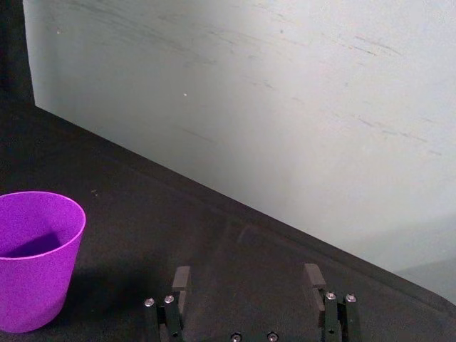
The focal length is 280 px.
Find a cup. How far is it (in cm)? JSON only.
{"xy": [41, 224], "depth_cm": 20.6}
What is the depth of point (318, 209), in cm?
70.9
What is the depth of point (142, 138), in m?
0.80
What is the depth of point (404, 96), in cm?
56.0
